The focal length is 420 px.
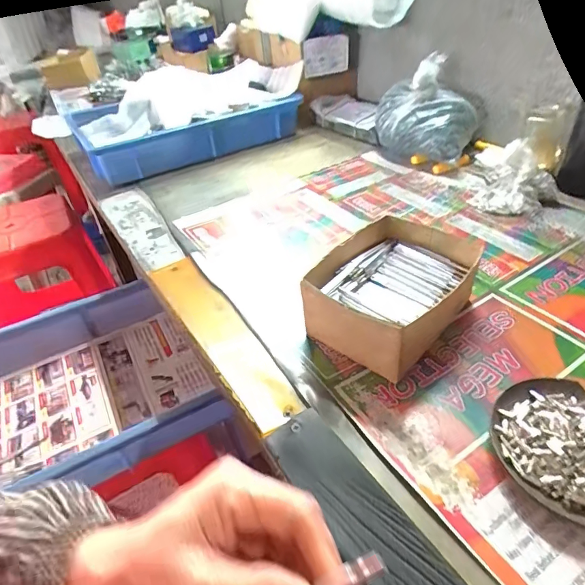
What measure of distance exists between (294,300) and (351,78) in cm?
56.6

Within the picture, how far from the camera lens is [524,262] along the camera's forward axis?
0.491 metres

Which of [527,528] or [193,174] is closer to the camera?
[527,528]

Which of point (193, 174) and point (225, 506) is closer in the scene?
point (225, 506)

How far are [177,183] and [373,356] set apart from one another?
1.749 feet

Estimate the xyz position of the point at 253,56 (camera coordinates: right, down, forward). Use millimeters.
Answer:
(-88, -541, 954)

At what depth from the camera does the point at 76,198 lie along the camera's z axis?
186.6 cm

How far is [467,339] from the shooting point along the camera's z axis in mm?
403

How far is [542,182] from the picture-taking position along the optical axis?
577 mm

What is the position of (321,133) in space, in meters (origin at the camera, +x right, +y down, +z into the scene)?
(0.060, -0.330, 0.867)

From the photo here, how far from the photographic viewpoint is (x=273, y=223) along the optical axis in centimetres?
60.5

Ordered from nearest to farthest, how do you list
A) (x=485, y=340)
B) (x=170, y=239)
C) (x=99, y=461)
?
(x=485, y=340), (x=99, y=461), (x=170, y=239)

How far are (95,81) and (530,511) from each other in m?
1.168

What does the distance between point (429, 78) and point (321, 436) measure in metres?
0.613

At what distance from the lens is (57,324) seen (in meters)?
0.646

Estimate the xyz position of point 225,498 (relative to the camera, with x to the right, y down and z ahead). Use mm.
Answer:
(-32, 97, 197)

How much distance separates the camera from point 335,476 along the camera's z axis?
0.310m

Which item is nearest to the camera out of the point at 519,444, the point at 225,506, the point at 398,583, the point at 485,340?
the point at 225,506

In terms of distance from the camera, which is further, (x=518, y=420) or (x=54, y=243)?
(x=54, y=243)

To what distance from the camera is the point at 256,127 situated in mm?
808

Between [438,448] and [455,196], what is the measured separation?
0.428 m

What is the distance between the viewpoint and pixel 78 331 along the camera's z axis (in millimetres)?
668

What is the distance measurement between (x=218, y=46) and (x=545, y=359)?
1.008 metres
